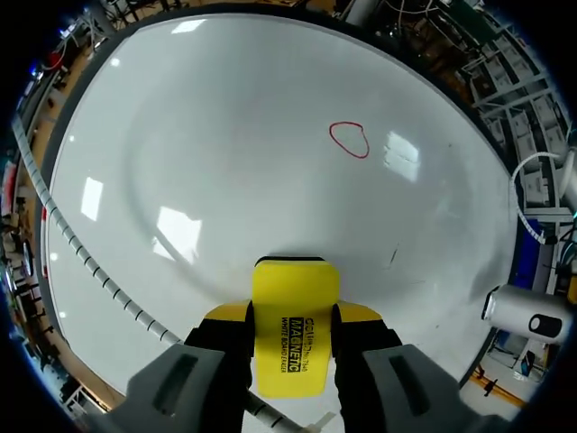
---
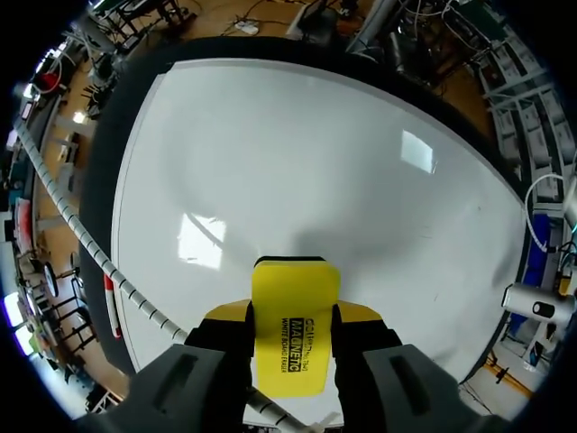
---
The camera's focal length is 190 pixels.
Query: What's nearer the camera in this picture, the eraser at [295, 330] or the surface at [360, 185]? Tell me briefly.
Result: the eraser at [295, 330]
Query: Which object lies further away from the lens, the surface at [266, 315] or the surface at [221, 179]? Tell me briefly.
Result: The surface at [221, 179] lies farther out.
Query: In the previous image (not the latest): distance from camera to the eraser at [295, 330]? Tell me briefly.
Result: Looks like 0.092 m.
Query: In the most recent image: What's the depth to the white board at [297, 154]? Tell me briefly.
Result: Estimated at 0.176 m.
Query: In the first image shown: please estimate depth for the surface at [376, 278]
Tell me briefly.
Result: I'd say 0.144 m.
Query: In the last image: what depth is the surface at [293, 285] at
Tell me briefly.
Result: It's roughly 0.095 m from the lens.
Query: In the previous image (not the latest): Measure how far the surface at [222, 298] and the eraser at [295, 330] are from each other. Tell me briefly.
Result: roughly 0.064 m
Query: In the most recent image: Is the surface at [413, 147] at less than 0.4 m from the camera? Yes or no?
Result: yes
